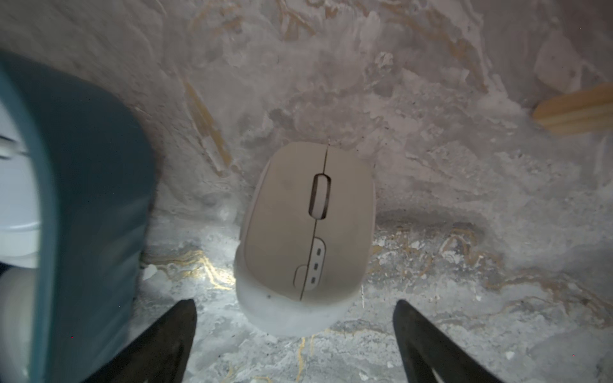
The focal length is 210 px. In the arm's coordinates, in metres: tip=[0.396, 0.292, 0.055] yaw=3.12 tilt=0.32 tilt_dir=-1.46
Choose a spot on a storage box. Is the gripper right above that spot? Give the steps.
Storage box: at (83, 199)
Spot straight below the gripper: (299, 265)
Error right in the picture ≈ -0.073 m
Error up in the picture ≈ 0.049 m
Picture right, in the arm's axes = (cos(yaw), sin(yaw)) = (cos(3.12), sin(3.12)) = (-1.000, 0.022)
Picture up, in the arm's axes = (-sin(yaw), cos(yaw)) = (-0.022, -1.000)
Move = error right × picture right + error up × picture up = -0.073 × (-1.000, 0.022) + 0.049 × (-0.022, -1.000) = (0.072, -0.051) m
Goal = tip + move = (0.396, 0.292) + (0.072, -0.051) = (0.468, 0.241) m
Distance to move = √(0.072² + (-0.051)²) = 0.088 m
Lined up (within 0.02 m)? 0.088 ≥ 0.02, so no
